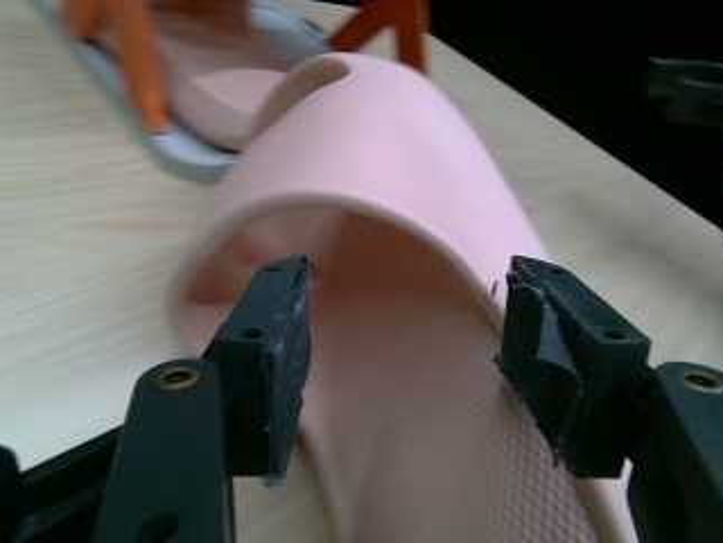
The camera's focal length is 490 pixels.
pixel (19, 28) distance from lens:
32.0 cm
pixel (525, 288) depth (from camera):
9.5 cm
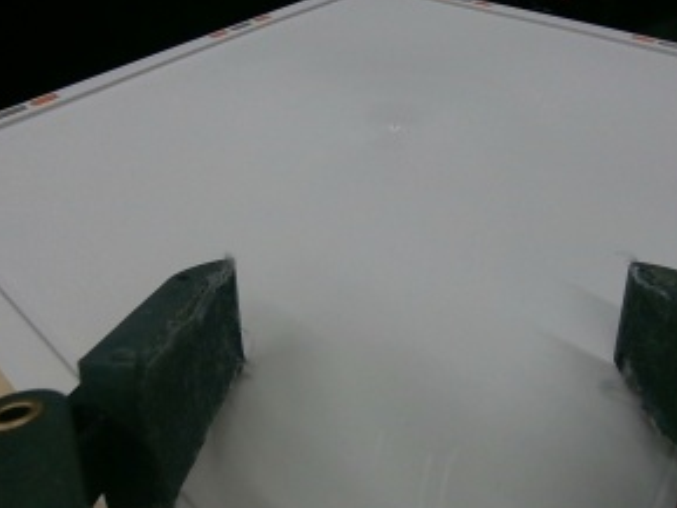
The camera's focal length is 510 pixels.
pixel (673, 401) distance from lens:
7.7 cm
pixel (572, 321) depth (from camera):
10.9 cm
